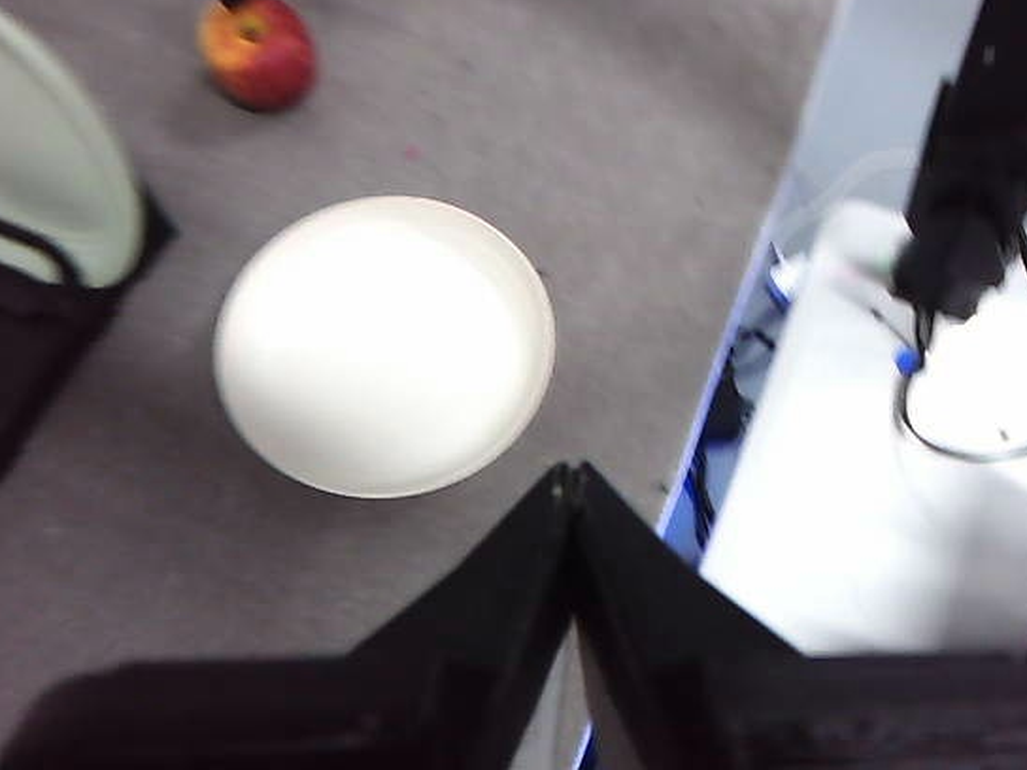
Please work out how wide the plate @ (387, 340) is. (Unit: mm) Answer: That'd be about 207 mm.
